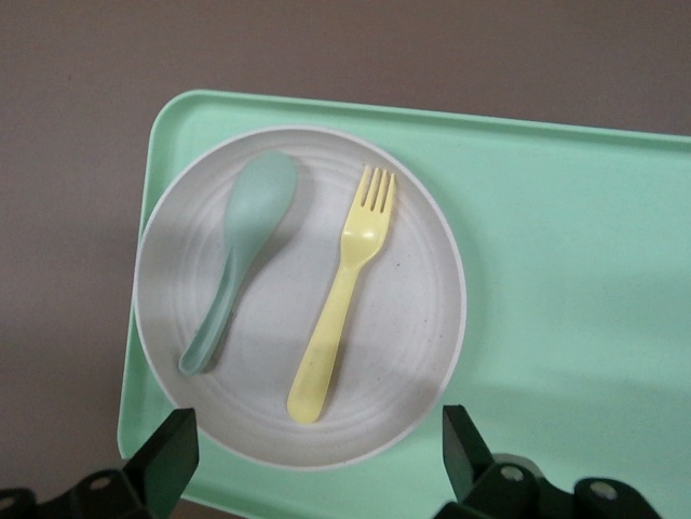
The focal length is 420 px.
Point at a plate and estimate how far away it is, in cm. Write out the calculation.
Location: (402, 340)
Edge pixels: (300, 127), (300, 468)
Size in the image = 468 − 127 = 341 px
Physical size ≈ 19.6 cm
Depth = focal length × physical size ÷ size in the image = 420 × 19.6 ÷ 341 = 24.1 cm
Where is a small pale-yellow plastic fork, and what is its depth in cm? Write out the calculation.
Location: (365, 227)
Edge pixels: (301, 422), (385, 170)
Size in the image = √((385 − 301)² + (422 − 170)²) = 266 px
Physical size ≈ 15.7 cm
Depth = focal length × physical size ÷ size in the image = 420 × 15.7 ÷ 266 = 24.8 cm
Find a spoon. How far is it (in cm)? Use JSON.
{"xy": [262, 191], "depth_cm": 23.4}
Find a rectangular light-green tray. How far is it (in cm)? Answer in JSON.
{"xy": [569, 216], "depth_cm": 23.1}
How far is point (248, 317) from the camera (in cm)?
26.4
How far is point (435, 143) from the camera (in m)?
0.243
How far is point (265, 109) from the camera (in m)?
0.260
